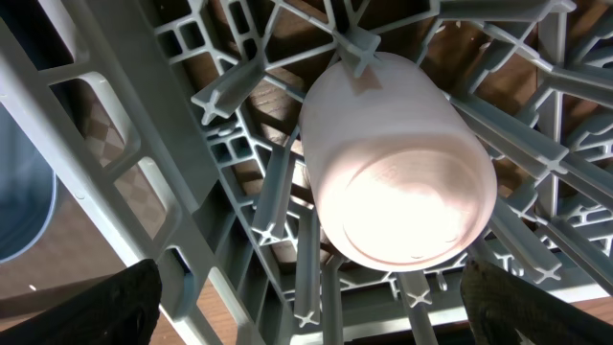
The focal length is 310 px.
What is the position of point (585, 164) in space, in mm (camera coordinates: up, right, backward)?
(4, 154, -168)

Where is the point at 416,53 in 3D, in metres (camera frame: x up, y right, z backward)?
(0.065, 0.062, -0.170)

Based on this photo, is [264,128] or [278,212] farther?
[264,128]

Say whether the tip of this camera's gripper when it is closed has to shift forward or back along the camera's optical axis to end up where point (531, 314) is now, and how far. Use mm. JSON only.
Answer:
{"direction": "back", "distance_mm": 27}

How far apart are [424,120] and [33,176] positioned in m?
0.26

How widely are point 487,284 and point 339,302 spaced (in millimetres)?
151

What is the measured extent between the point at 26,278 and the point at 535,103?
1.335 ft

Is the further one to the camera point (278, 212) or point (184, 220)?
point (184, 220)

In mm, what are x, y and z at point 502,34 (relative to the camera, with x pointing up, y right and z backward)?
(67, 97, -151)

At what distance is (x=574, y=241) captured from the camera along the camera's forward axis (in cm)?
19.2

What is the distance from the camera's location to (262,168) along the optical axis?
7.72 inches

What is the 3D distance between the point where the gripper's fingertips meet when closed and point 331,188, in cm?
3.1

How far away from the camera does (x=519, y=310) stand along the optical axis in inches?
2.78

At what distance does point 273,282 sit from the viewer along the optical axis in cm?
24.3

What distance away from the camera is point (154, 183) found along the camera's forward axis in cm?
14.8

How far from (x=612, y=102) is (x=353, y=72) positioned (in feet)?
0.37

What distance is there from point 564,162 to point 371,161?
15.3 cm

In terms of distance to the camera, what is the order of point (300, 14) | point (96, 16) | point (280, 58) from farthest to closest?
1. point (280, 58)
2. point (300, 14)
3. point (96, 16)

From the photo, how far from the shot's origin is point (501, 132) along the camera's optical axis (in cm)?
12.6

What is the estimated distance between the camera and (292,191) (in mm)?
218

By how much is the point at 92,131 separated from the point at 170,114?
0.272 feet

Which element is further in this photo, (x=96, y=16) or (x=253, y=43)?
(x=253, y=43)

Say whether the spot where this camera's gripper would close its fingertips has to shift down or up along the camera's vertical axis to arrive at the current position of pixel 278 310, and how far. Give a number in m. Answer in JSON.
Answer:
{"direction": "down", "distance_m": 0.078}

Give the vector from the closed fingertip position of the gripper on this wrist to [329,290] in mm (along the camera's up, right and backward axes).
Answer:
(-50, 19, -126)

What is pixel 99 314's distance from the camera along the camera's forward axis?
0.07m

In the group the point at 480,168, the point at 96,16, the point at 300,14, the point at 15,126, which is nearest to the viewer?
the point at 480,168

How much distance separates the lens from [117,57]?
0.14 meters
